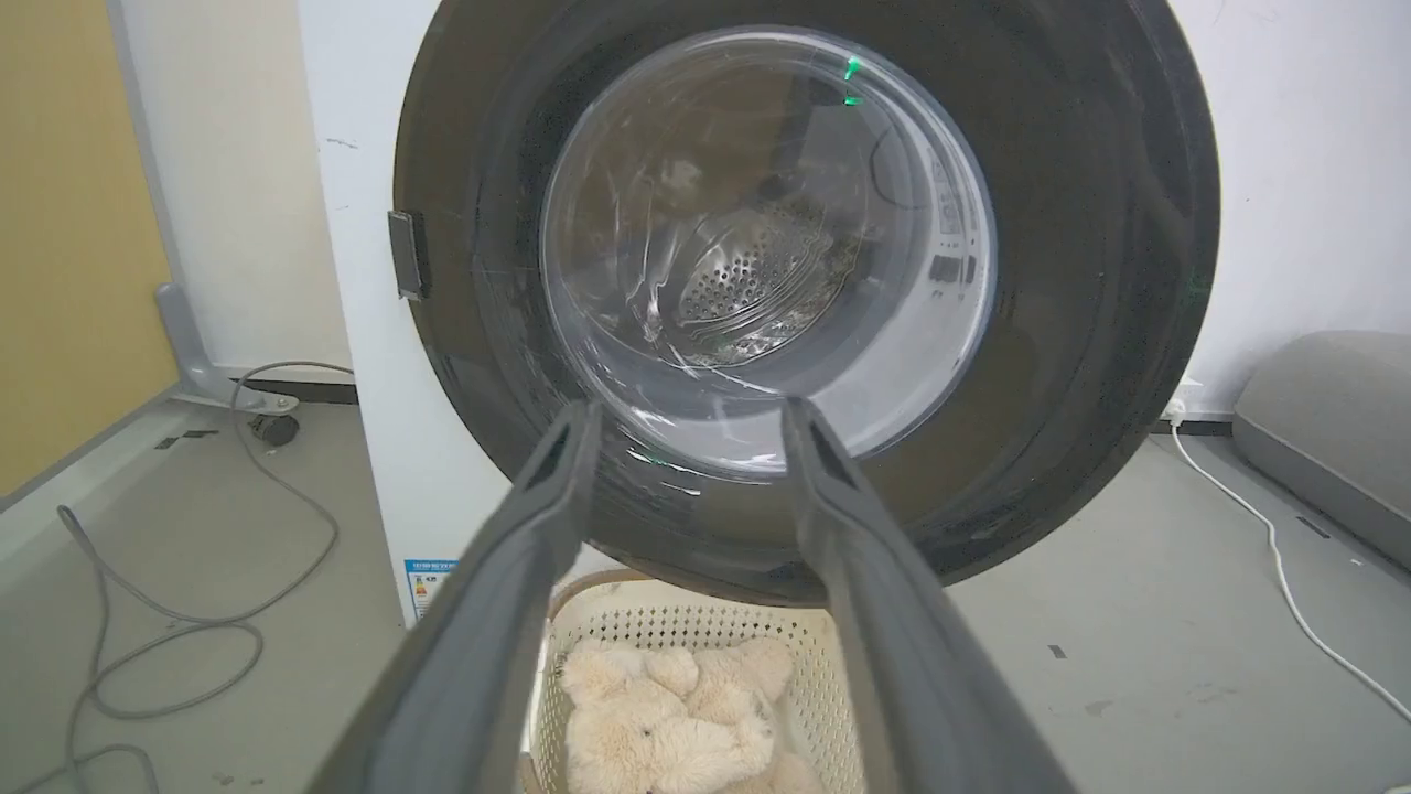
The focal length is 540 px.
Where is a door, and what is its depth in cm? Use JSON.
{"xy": [1103, 276], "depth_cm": 31.8}
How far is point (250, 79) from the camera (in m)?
0.766
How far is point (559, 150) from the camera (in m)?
0.392
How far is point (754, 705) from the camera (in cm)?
48.9
